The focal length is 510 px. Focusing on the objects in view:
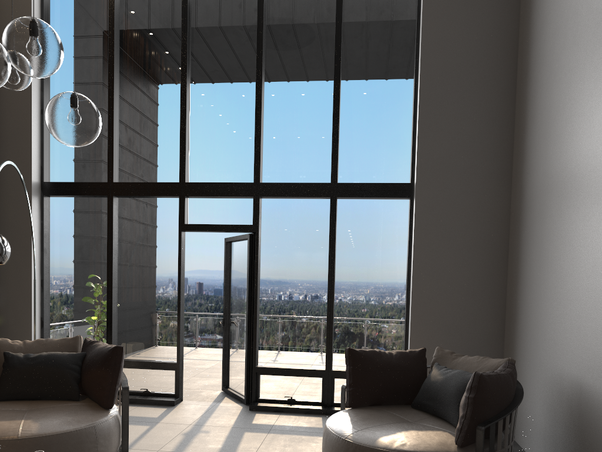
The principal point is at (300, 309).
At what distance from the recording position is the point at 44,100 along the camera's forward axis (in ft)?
19.6

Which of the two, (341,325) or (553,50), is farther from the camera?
(341,325)

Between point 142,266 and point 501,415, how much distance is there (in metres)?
4.31

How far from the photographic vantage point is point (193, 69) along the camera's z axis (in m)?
5.83

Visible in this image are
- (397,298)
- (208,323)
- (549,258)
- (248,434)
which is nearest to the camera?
(549,258)

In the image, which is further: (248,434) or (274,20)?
(274,20)

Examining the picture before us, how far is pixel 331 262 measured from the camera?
222 inches

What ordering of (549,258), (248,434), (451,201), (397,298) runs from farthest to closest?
1. (397,298)
2. (451,201)
3. (248,434)
4. (549,258)

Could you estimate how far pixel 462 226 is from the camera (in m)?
5.30

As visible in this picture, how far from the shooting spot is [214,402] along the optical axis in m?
6.00

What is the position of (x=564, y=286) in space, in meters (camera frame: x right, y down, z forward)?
(1.93, -0.17, 3.77)

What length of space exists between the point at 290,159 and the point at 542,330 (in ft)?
10.4

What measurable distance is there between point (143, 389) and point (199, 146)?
2.88 m

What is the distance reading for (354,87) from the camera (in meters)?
5.62

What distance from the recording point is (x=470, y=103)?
5.23m

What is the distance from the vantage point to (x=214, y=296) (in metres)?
23.8

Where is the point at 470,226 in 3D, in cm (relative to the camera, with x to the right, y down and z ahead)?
(174, -85, 529)

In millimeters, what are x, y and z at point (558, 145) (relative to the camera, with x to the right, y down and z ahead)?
(1988, -1272, 3977)

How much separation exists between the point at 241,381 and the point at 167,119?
3150 mm

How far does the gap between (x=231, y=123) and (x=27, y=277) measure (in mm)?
2922

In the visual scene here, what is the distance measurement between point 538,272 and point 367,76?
2850 mm

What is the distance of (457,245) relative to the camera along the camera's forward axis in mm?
5312

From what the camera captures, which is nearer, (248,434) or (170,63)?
(248,434)
